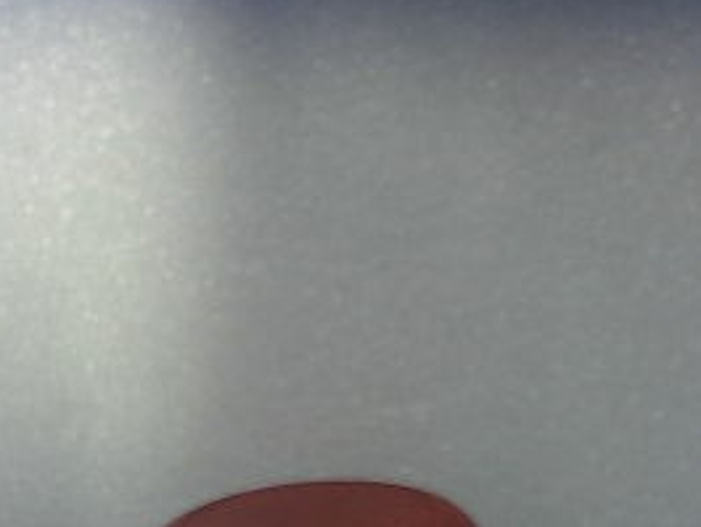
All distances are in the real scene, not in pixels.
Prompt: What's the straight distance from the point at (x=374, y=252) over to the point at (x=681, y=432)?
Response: 4.7 centimeters

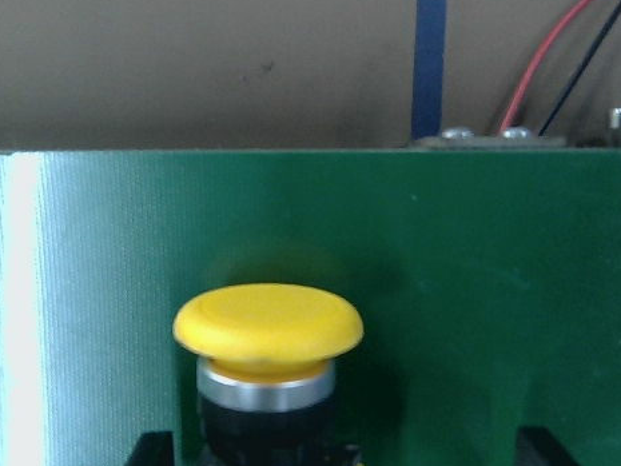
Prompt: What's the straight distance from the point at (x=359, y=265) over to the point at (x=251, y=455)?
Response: 5.1 centimeters

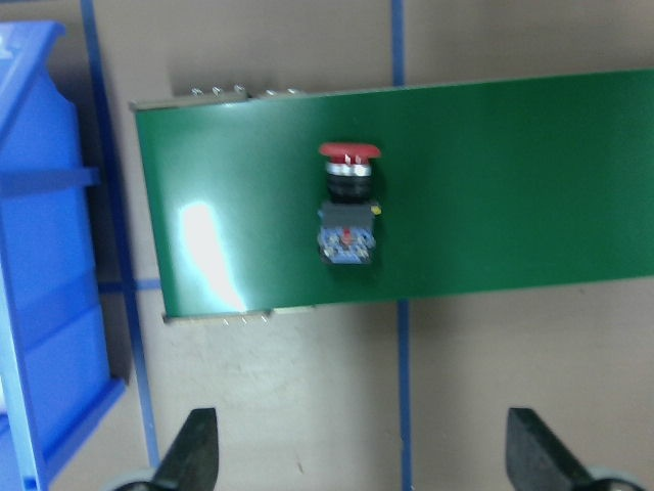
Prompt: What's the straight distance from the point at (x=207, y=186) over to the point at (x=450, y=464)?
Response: 34.8 centimeters

